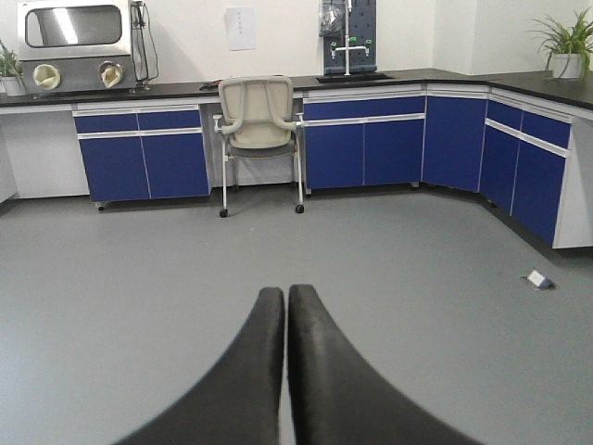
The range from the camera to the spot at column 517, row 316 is 1.746 meters.
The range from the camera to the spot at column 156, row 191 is 2.976 meters.
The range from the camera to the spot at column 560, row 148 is 1.996 meters.
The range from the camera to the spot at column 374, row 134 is 2.922 meters.
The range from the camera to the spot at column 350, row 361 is 0.081 meters.
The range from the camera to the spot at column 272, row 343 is 0.086 meters.
